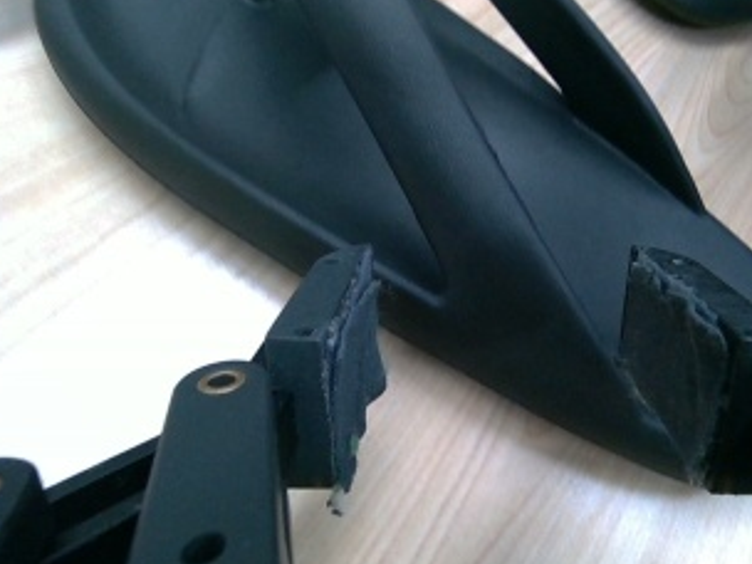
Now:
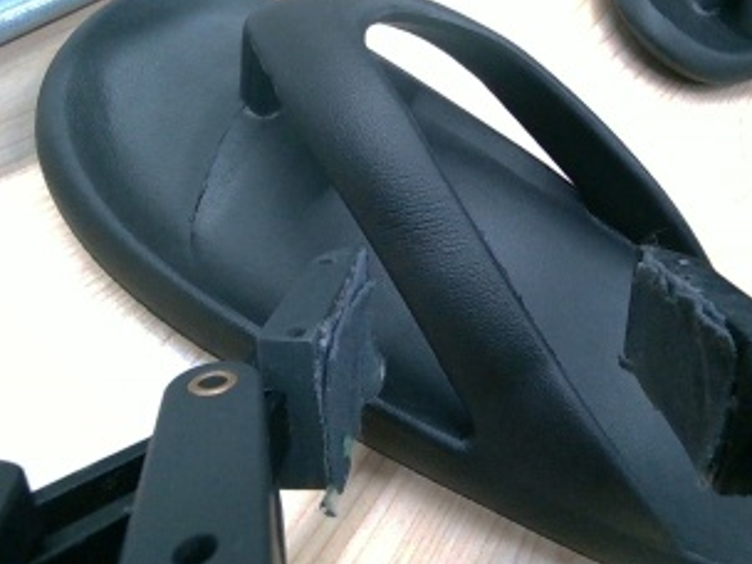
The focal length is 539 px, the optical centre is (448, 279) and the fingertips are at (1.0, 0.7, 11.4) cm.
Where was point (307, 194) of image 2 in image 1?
[303, 76]
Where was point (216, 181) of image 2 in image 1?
[211, 57]
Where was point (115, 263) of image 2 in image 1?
[110, 120]
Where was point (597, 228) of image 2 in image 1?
[586, 134]
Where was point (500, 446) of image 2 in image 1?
[484, 313]
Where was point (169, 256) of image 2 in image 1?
[165, 116]
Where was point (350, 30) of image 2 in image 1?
out of view
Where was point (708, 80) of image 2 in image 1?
[699, 20]
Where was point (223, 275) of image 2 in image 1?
[215, 139]
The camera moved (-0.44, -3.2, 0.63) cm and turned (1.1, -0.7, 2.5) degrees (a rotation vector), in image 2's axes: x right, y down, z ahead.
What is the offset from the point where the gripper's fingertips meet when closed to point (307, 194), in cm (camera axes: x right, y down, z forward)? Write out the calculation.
Match in image 1: (303, 76)
Lens distortion: small
Corrected for the turn = (303, 76) rotated by (-1.1, 0.7, -2.5) degrees = (303, 95)
Disparity in y = 95 - 194 = -99 px
Pixels from centre = 95 - 279 = -184 px
Depth = (focal length * move down - pixels from centre * move ahead) / disparity = (539 * (-3.2) - (-184) * 0.63) / (-99) = (-1724.8 - (-115.92)) / (-99) = -1608.88 / (-99) = 16.3 cm
Right of the camera = (x - centre x) * depth / focal length = (307 - 448) * 16.3 / 539 = -4.3 cm
Down from the camera = (y - centre y) * depth / focal length = (194 - 279) * 16.3 / 539 = -2.6 cm
From the fingertips = (right, down, depth) - fingertips = (-4.3, -2.6, 16.3) - (1.0, 0.7, 11.4) = (-5.3, -3.3, 4.9) cm
Between the fingers? no
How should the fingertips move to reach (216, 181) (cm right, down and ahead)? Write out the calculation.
Match in image 1: (211, 57)
Lens distortion: small
Corrected for the turn = (211, 57) rotated by (-1.1, 0.7, -2.5) degrees = (211, 80)
Disparity in y = 80 - 181 = -101 px
Pixels from centre = 80 - 279 = -199 px
Depth = (focal length * move down - pixels from centre * move ahead) / disparity = (539 * (-3.2) - (-199) * 0.63) / (-101) = (-1724.8 - (-125.37)) / (-101) = -1599.43 / (-101) = 15.8 cm
Right of the camera = (x - centre x) * depth / focal length = (216 - 448) * 15.8 / 539 = -6.8 cm
Down from the camera = (y - centre y) * depth / focal length = (181 - 279) * 15.8 / 539 = -2.9 cm
From the fingertips = (right, down, depth) - fingertips = (-6.8, -2.9, 15.8) - (1.0, 0.7, 11.4) = (-7.8, -3.6, 4.4) cm
Between the fingers? no
